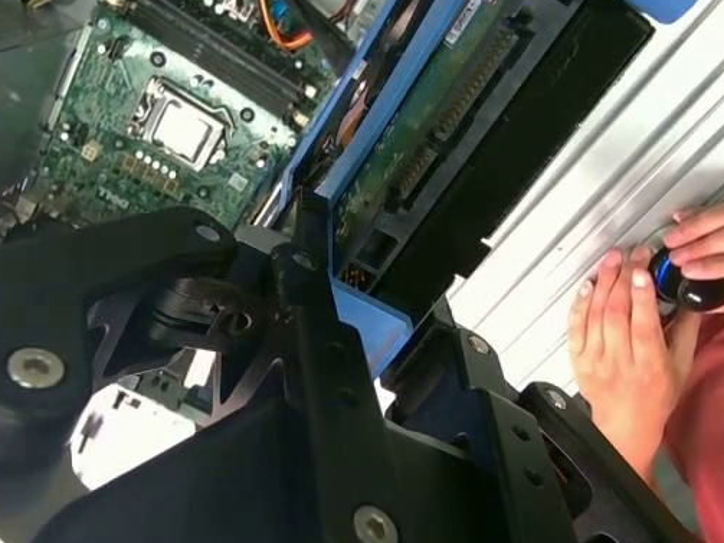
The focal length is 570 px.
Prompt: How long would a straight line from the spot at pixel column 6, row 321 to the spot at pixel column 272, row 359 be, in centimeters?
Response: 4.4 centimeters.

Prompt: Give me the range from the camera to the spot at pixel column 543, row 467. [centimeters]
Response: 9.2 centimeters.

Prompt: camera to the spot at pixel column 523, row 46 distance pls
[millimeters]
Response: 109 millimeters.

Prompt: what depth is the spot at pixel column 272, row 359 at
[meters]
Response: 0.101 meters.

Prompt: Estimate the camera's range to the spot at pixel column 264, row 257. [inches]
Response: 4.7 inches.

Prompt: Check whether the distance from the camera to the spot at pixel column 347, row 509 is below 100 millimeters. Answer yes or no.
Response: Yes.

